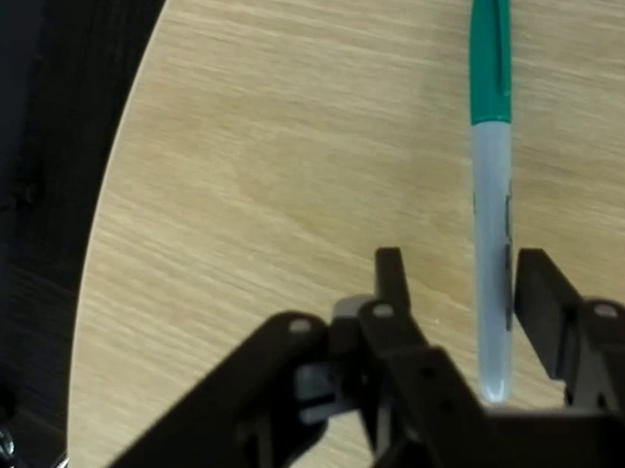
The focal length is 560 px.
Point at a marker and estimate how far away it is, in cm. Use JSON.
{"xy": [492, 175], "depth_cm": 17.1}
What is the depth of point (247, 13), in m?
0.214
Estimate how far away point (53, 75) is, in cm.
111.3
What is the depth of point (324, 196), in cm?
21.6
